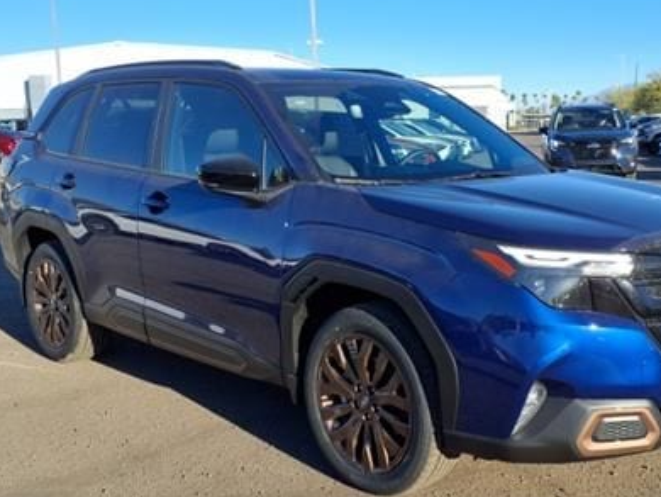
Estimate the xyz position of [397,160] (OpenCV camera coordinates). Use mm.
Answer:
(318, -416, 3904)

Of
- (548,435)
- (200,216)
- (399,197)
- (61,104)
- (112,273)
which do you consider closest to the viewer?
(548,435)

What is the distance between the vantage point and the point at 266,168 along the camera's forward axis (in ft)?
12.6

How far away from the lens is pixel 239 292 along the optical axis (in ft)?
12.6

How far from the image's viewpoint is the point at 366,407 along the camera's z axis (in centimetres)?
339

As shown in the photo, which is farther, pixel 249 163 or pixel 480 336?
pixel 249 163

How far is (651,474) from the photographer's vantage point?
3.44m

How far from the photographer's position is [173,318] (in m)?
4.31

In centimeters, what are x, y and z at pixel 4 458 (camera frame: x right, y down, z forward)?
(-161, 105, 424)

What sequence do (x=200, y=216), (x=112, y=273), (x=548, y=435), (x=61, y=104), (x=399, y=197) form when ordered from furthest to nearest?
(x=61, y=104) > (x=112, y=273) > (x=200, y=216) > (x=399, y=197) > (x=548, y=435)

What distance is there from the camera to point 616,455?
2.85m

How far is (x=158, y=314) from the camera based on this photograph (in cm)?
442

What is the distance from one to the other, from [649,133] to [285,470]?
29.2 meters

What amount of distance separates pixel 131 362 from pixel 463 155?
108 inches

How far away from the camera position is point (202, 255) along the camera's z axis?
13.1ft

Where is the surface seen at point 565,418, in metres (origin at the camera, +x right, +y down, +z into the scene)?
(0.81, 0.58, 2.78)

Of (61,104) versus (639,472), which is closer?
(639,472)

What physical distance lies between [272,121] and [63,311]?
235 cm

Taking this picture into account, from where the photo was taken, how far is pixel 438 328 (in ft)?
9.78

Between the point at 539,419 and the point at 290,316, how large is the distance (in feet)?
4.03

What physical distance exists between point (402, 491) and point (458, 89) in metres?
70.7

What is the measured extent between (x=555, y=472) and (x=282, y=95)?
2154 mm
